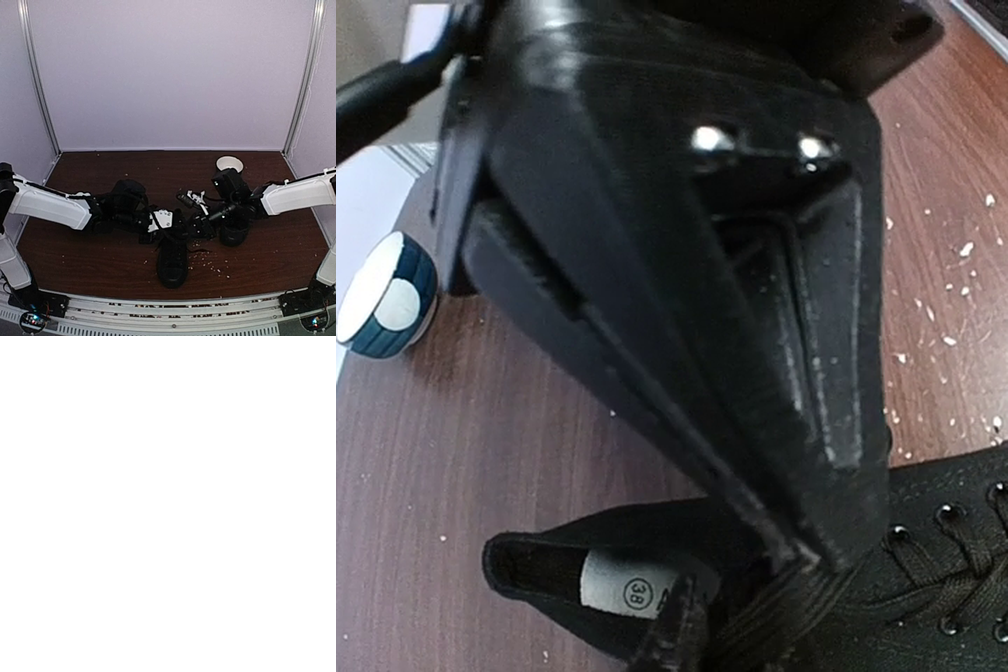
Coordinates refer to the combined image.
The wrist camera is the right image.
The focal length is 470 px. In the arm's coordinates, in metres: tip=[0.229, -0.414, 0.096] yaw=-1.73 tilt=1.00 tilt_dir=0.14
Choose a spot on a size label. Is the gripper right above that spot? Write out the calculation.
Size label: pixel (625, 586)
Spot straight below the gripper: (820, 591)
Offset right in the picture ≈ -0.072 m
Offset up in the picture ≈ 0.002 m
Picture right, in the arm's axes = (cos(yaw), sin(yaw)) = (cos(-1.73), sin(-1.73)) = (-0.159, -0.987)
Picture up, in the arm's axes = (-sin(yaw), cos(yaw)) = (0.987, -0.159)
Move = offset right × picture right + offset up × picture up = -0.072 × (-0.159, -0.987) + 0.002 × (0.987, -0.159) = (0.013, 0.071) m
New position = tip + move = (0.229, -0.414) + (0.013, 0.071) = (0.242, -0.343) m
Length of the move = √(0.013² + 0.071²) = 0.072 m
Lined up (within 0.02 m)? 0.072 ≥ 0.02, so no
